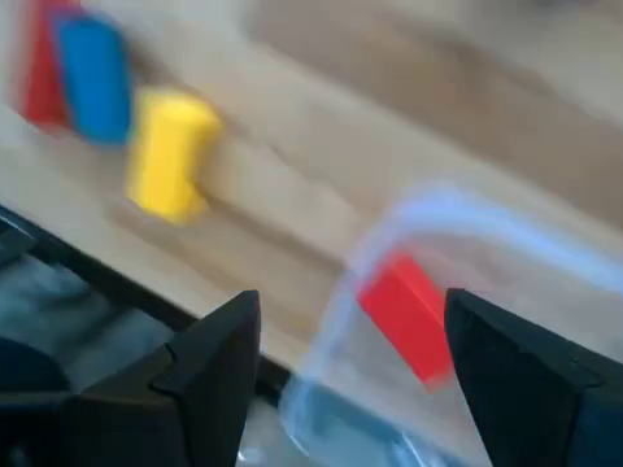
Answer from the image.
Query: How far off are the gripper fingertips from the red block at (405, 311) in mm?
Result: 113
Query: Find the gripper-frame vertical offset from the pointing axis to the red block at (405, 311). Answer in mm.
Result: down: 56
